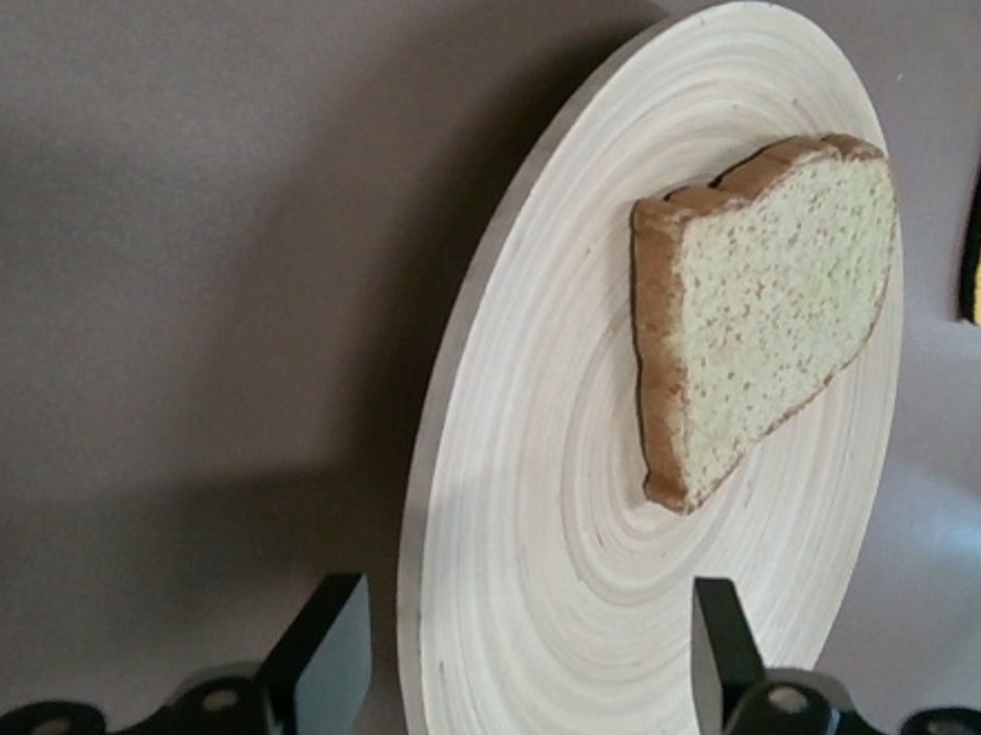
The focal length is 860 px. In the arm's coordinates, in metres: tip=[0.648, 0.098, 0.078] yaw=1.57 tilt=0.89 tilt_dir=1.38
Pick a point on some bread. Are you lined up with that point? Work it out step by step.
Bread: pixel (760, 265)
Spot straight below the gripper: (387, 579)
Offset right in the picture: about 0.168 m
Offset up in the picture: about 0.047 m
Picture right, in the arm's axes = (cos(yaw), sin(yaw)) = (cos(1.57), sin(1.57)) = (0.001, 1.000)
Picture up, in the arm's axes = (-sin(yaw), cos(yaw)) = (-1.000, 0.001)
Move = offset right * picture right + offset up * picture up = 0.168 * (0.001, 1.000) + 0.047 * (-1.000, 0.001) = (-0.047, 0.168) m
Target = tip + move = (0.648, 0.098) + (-0.047, 0.168) = (0.601, 0.266) m
Length of the move = sqrt((-0.047)^2 + 0.168^2) = 0.174 m
Lined up (within 0.02 m)? 0.174 >= 0.02, so no
